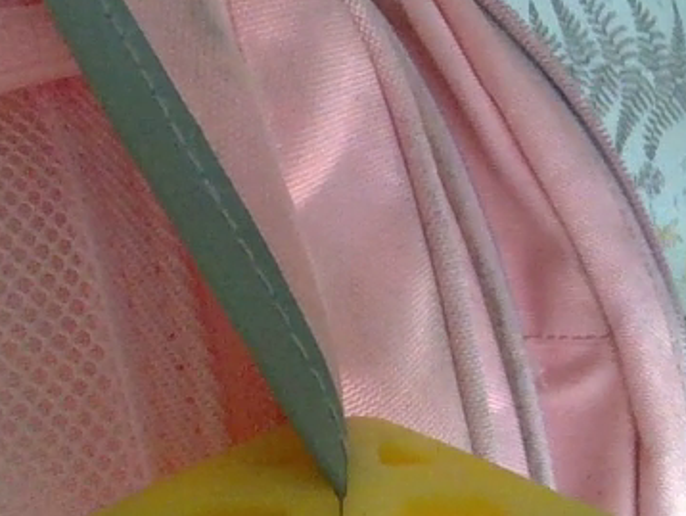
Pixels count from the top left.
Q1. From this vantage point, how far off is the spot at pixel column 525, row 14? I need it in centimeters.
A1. 35.4 cm

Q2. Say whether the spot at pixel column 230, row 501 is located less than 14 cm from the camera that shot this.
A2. yes

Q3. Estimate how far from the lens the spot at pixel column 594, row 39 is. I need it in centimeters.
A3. 37.3 cm

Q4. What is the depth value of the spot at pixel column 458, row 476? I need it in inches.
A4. 3.0 in

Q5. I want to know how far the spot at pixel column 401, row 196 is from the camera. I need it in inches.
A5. 5.1 in

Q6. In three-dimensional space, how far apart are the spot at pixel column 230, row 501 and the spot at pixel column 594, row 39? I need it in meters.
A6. 0.356 m

